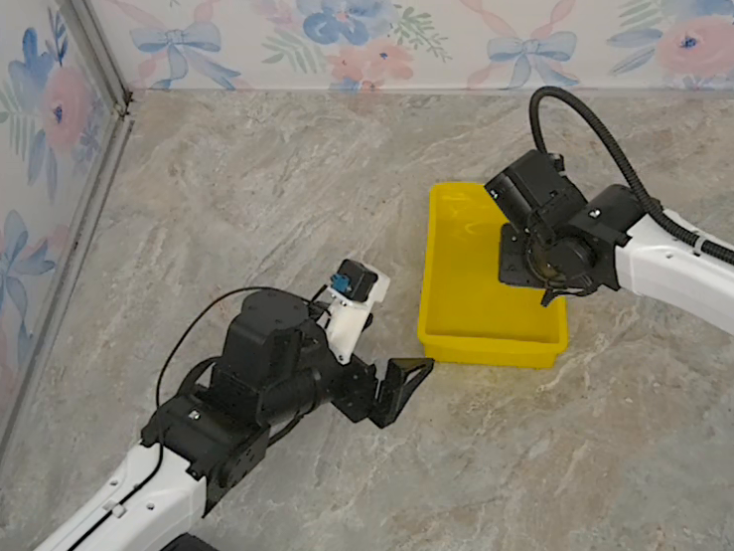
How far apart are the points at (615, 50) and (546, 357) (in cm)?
53.2
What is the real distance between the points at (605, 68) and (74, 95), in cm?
84.4
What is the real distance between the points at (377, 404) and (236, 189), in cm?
49.9
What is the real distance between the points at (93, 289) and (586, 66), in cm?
81.9
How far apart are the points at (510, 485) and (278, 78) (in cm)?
73.3
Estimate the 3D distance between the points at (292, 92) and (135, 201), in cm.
30.2
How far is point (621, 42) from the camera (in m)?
1.181
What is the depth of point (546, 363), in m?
0.924
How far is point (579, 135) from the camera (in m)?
1.177
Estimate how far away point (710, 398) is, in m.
0.908
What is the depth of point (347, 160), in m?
1.144
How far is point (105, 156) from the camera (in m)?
1.207
